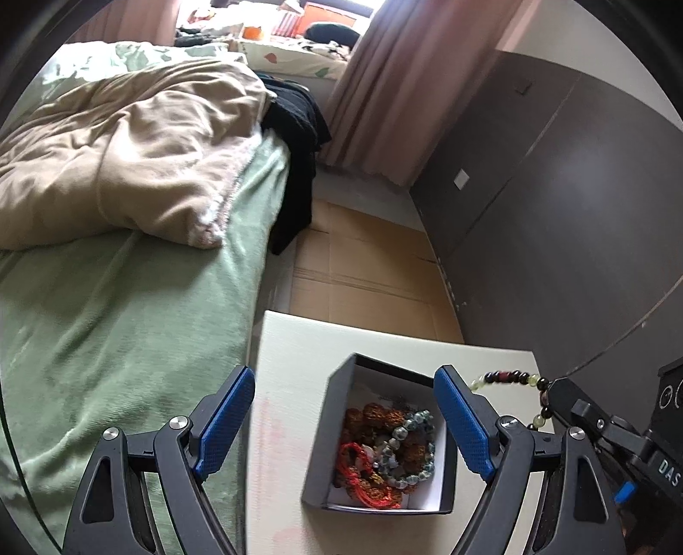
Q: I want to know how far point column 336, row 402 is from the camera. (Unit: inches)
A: 7.0 in
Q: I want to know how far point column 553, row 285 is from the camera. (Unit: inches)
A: 24.6 in
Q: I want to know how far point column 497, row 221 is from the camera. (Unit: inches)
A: 35.8 in
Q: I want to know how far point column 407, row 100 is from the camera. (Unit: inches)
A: 45.3 in
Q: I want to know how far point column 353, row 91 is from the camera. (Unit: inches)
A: 43.1 in
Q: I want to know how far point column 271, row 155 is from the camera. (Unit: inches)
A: 18.7 in
